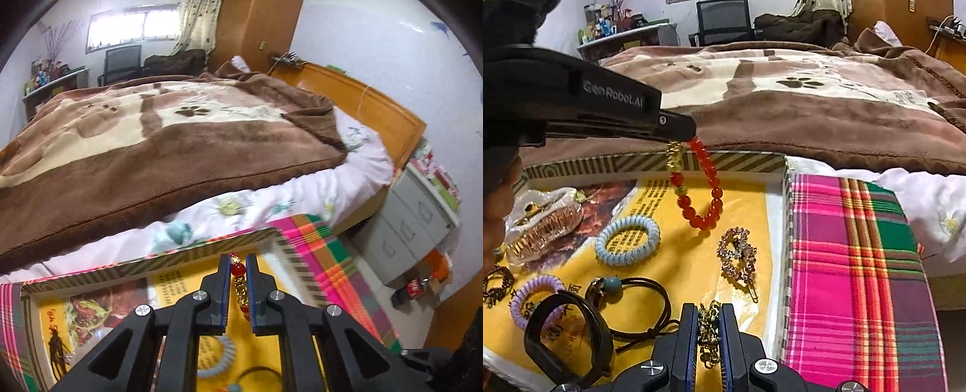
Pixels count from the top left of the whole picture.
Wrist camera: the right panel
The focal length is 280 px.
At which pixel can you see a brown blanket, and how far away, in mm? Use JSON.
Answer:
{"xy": [798, 106], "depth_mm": 588}

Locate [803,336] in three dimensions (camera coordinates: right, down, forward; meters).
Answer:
(0.048, 0.082, 0.147)

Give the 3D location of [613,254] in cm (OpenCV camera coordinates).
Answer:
(-8.4, 4.3, 19.7)

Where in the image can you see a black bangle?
(568, 342)

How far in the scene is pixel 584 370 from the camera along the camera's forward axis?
131mm

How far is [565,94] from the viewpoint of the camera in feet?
0.253

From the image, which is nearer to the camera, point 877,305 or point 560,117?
point 560,117

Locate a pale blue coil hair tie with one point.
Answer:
(627, 240)

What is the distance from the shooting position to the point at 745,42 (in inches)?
55.37

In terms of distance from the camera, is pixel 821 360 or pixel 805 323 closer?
pixel 821 360

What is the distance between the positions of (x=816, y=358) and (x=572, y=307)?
168 millimetres

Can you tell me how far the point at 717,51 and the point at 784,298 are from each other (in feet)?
5.059

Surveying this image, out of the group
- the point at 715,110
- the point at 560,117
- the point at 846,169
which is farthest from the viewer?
the point at 715,110

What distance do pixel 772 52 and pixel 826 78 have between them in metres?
0.638

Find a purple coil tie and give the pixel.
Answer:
[537, 302]

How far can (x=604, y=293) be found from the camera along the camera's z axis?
0.170m

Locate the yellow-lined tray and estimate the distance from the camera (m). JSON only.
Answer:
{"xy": [777, 257], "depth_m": 0.196}

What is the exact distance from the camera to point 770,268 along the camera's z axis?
0.617 feet

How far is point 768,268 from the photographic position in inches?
7.42

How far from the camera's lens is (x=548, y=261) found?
207 mm

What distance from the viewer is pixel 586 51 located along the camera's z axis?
196.1cm

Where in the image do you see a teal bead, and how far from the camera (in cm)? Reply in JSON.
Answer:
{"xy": [612, 287], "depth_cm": 17.0}

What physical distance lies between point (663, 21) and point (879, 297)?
2612mm
